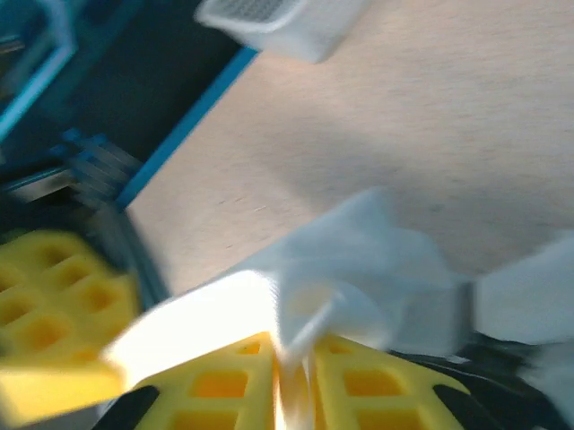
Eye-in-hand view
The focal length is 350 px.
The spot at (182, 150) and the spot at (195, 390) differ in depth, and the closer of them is the spot at (195, 390).
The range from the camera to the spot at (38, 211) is 5.3 in.
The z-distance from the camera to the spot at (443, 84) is 15.0 in.
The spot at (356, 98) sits 17.5 in from the camera.
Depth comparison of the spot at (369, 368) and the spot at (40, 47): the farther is the spot at (40, 47).
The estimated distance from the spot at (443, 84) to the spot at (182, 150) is 17.1 in.
